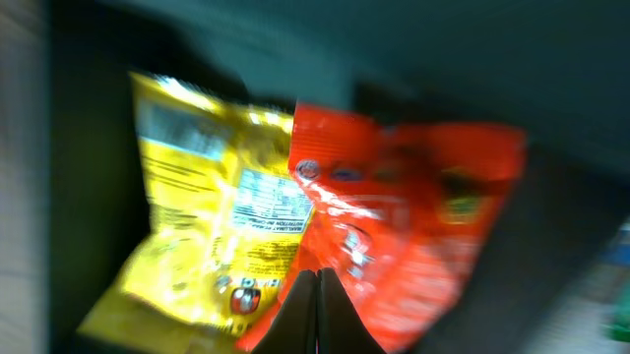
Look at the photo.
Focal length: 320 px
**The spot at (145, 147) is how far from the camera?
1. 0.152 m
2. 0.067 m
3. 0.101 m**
1.

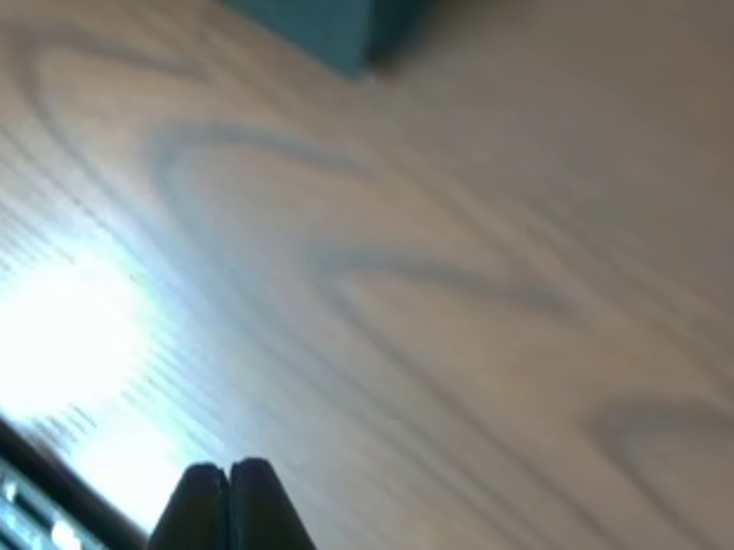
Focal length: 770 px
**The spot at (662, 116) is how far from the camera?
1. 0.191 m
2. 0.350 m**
2.

